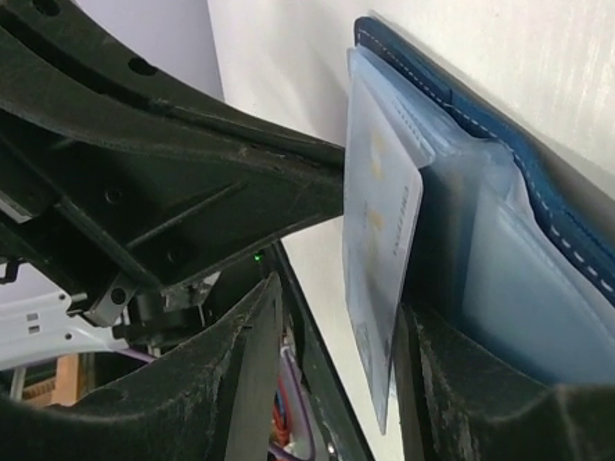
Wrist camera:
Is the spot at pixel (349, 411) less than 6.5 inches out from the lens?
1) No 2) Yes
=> 1)
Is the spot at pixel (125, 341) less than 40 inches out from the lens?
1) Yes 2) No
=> 1)
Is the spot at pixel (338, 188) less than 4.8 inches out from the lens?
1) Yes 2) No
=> 2)
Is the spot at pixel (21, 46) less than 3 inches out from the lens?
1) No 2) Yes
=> 1)
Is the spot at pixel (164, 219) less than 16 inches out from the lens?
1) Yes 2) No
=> 1)
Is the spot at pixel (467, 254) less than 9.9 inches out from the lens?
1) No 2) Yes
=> 2)
